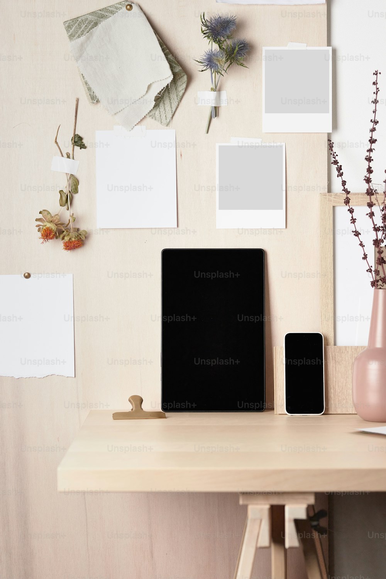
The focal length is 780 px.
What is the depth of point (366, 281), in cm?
139.9
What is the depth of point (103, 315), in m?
1.404
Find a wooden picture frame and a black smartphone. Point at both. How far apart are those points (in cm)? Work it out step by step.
Wooden picture frame: at (332, 352), depth: about 137.1 cm
Black smartphone: at (303, 373), depth: about 136.1 cm
Offset across the image: about 6.4 cm
Depth offset = 137.1 - 136.1 = 1.0 cm
Distance = sqrt(offset across the image^2 + depth offset^2) = sqrt(6.4^2 + 1.0^2) = 6.5 cm
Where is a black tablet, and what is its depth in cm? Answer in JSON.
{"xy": [213, 330], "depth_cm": 137.9}
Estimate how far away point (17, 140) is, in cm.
139.5
